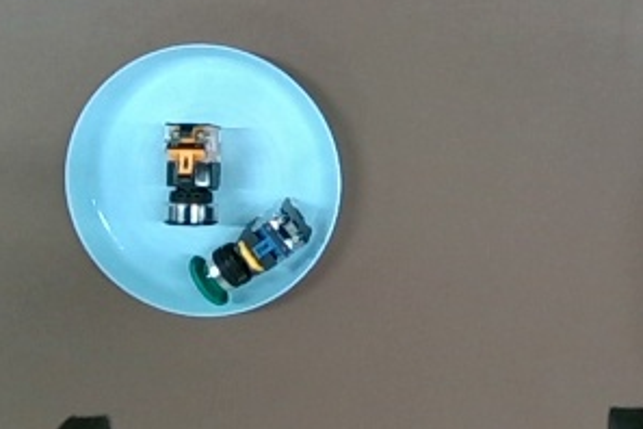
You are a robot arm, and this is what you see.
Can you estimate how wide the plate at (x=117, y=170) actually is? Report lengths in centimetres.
Probably around 18.8 cm.
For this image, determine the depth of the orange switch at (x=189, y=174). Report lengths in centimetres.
53.9 cm or so.
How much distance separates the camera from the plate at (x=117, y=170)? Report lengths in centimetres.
57.8 cm or so.
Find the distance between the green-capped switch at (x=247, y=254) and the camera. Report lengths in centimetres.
I'd say 54.5 cm.
